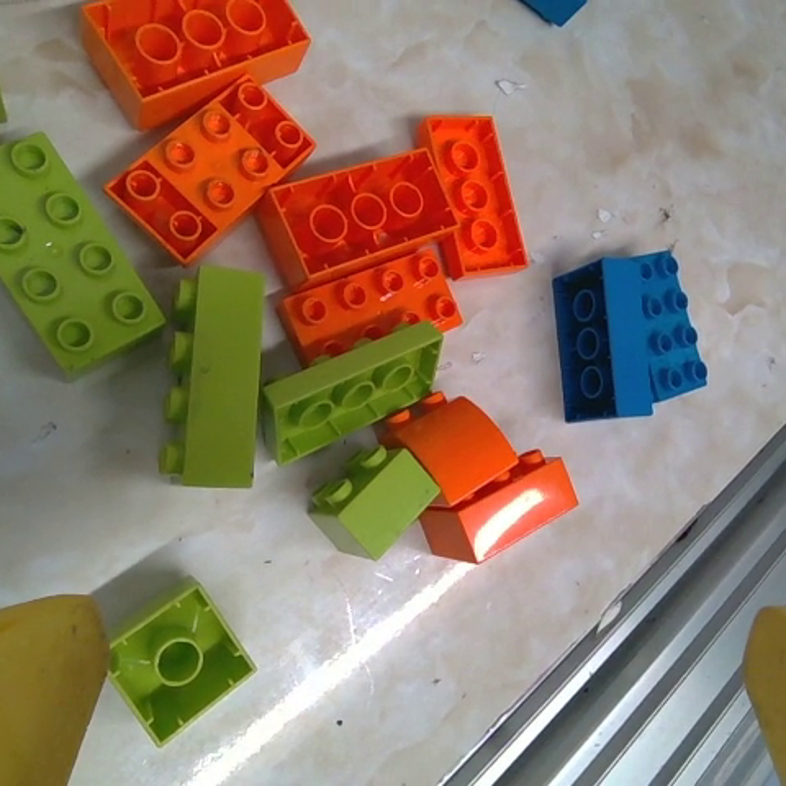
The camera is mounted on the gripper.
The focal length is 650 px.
(1) A scan reads the image's pixels row by row starting from the top. Which does it reach first, the small green brick at pixel (343, 393) or the lime green lego at pixel (15, 197)? Return JSON.
Solution: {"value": "the lime green lego"}
(2) To touch the lime green lego at pixel (15, 197) and then the lime green brick at pixel (369, 508), should the gripper travel to the right or left? Return JSON.
Solution: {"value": "right"}
(3) After img = np.flipud(img), which side of the small green brick at pixel (343, 393) is the lime green lego at pixel (15, 197) on, right or left? Return JSON.
Solution: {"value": "left"}
